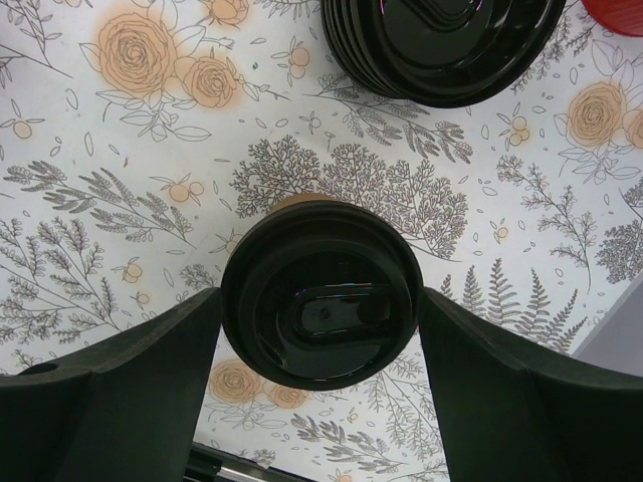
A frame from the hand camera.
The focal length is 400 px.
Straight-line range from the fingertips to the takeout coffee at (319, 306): 0.9 centimetres.
